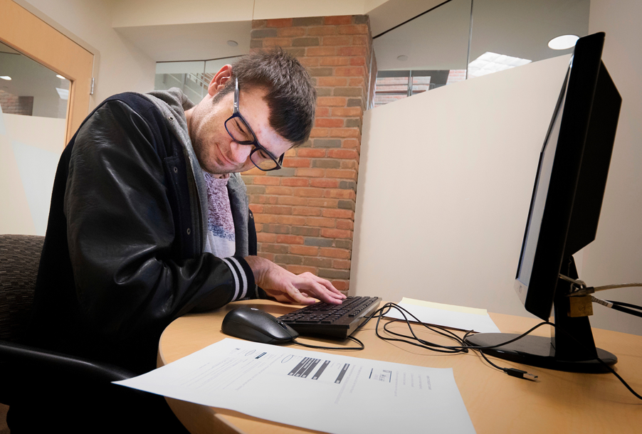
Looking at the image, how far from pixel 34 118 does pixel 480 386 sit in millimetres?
3516

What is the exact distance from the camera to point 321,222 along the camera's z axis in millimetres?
2787

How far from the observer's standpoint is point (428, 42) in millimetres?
2867

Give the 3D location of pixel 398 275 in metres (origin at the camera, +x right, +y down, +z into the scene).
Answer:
(0.58, 0.44, 2.58)

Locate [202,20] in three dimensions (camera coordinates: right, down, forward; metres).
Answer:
(-1.10, -1.83, 3.22)

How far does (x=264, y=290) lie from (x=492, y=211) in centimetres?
177

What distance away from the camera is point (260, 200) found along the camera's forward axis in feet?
9.56

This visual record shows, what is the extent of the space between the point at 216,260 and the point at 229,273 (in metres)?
0.05

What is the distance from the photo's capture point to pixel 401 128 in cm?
271

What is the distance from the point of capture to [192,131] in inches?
42.9

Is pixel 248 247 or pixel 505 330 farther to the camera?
pixel 248 247

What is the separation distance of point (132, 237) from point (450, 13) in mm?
2969

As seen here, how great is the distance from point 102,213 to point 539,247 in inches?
29.0

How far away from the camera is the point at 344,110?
9.22 feet

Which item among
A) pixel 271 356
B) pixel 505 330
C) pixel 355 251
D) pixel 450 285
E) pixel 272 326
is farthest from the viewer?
pixel 355 251

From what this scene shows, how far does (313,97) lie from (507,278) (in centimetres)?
178

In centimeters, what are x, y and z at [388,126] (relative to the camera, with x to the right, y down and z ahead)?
(54, -72, 278)

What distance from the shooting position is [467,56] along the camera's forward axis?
2574 mm

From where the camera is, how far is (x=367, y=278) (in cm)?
272

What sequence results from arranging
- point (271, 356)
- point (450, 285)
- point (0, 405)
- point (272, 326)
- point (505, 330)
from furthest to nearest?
point (450, 285) → point (0, 405) → point (505, 330) → point (272, 326) → point (271, 356)

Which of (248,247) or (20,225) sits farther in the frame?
(20,225)

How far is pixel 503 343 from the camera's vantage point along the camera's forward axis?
633 millimetres

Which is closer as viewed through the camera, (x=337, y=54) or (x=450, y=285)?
(x=450, y=285)
